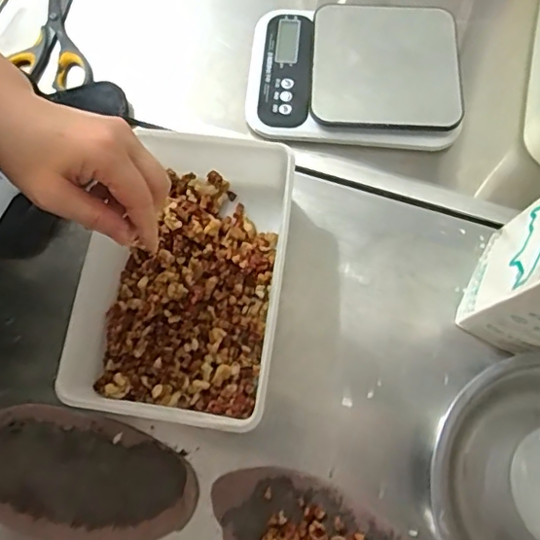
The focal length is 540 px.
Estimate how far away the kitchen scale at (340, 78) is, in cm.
52.9
